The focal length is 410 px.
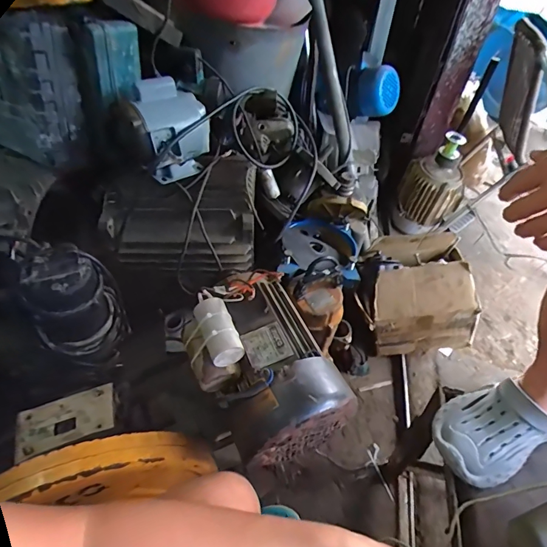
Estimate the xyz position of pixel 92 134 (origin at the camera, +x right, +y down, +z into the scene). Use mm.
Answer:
(-397, -306, 895)

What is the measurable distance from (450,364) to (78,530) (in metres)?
1.095

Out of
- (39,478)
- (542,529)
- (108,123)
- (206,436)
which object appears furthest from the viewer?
(108,123)

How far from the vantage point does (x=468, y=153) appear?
1.693 meters

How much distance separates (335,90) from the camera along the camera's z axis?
1348 mm

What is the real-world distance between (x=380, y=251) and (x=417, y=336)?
0.887 ft

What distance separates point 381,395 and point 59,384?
0.845 m

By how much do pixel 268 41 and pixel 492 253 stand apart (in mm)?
1192

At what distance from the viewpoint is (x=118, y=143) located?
2.975 feet

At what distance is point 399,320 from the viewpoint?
1090mm

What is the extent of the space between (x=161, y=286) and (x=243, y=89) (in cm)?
54.5

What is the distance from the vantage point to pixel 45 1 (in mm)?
747

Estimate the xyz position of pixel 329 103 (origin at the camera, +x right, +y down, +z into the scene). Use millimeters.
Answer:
(194, -595, 1421)

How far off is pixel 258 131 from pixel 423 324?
693mm

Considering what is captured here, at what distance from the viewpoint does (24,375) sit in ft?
3.411

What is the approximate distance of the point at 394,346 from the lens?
115.9 centimetres

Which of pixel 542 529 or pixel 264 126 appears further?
pixel 264 126

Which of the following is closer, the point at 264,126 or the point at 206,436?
the point at 206,436

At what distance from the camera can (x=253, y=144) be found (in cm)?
112.5

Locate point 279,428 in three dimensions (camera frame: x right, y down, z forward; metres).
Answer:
(0.008, 0.207, 0.544)

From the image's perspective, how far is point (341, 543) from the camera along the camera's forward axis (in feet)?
1.224

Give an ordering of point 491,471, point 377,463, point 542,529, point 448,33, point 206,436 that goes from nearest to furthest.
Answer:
1. point 542,529
2. point 491,471
3. point 206,436
4. point 377,463
5. point 448,33

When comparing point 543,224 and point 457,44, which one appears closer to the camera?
point 543,224
